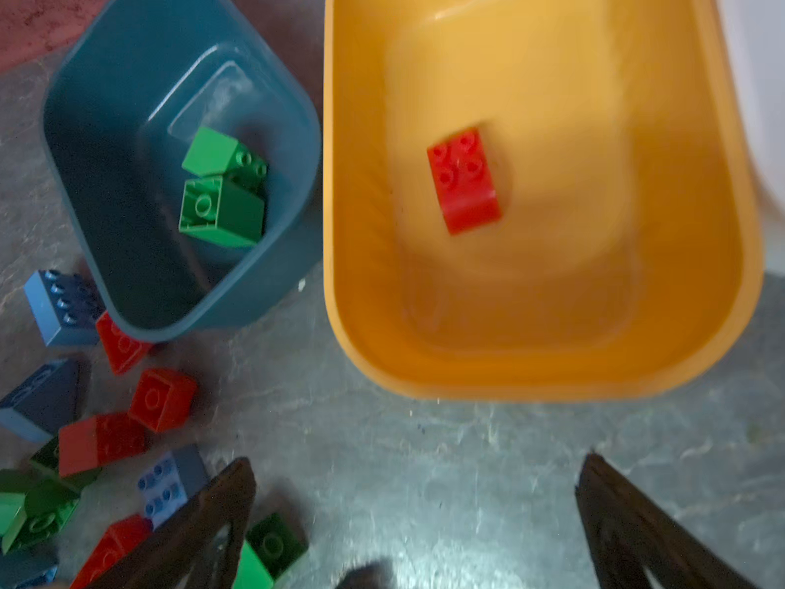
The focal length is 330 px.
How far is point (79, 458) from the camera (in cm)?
23.0
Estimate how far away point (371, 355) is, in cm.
15.1
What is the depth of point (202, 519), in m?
0.07
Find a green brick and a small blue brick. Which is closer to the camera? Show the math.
Green brick: pixel (220, 213), depth ≈ 21.0 cm
Small blue brick: pixel (62, 300), depth ≈ 27.0 cm
Comparison: 21.0 < 27.0
Closer: green brick
